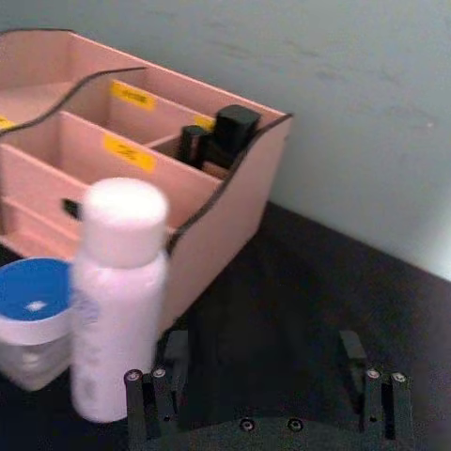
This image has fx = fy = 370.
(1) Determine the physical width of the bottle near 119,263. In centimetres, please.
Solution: 4.1
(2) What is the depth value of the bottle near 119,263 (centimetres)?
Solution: 15.4
